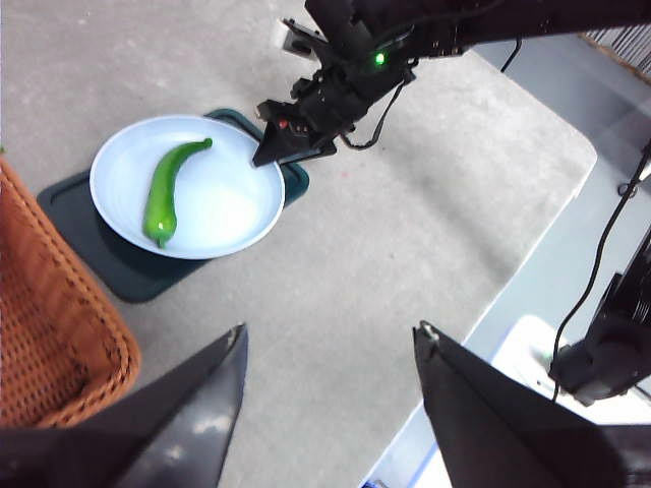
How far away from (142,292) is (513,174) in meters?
0.56

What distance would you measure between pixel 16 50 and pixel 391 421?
0.61 metres

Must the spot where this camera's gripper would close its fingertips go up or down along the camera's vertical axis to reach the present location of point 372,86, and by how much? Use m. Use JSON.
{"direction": "up", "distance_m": 0.175}

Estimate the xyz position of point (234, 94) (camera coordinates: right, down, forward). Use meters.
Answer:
(-0.135, -0.206, 0.633)

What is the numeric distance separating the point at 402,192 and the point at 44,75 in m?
0.47

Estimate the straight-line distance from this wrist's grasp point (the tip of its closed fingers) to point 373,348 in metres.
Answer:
0.38

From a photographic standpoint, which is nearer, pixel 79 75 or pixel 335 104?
pixel 335 104

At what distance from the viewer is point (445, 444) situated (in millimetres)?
109

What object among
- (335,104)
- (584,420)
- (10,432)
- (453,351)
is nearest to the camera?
(10,432)

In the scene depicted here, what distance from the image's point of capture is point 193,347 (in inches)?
17.06

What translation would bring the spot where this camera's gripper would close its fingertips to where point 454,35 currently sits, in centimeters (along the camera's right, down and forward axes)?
(9.6, -19.9, 25.1)

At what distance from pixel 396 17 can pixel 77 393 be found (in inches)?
15.68

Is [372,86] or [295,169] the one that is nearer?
[372,86]

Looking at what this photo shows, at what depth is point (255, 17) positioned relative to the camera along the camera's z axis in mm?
739

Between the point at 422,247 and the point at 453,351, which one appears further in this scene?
the point at 422,247

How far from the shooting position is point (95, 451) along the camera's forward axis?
61 mm

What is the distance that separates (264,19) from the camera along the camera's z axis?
2.440 ft

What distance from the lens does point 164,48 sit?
0.64 meters

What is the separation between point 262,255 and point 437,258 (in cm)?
22.2

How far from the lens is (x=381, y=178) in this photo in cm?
63.2

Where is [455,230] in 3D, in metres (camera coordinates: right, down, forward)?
(0.164, -0.019, 0.619)

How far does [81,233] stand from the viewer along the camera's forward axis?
46.0 centimetres

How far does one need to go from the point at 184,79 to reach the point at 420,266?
0.40 metres

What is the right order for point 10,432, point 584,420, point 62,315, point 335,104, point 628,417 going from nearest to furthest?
point 10,432 → point 584,420 → point 62,315 → point 335,104 → point 628,417

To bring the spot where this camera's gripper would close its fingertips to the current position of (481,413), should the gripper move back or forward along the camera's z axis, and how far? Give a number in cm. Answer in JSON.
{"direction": "back", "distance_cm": 3.4}

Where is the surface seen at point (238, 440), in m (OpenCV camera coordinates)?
(-0.082, 0.170, 0.402)

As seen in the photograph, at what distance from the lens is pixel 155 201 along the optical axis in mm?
487
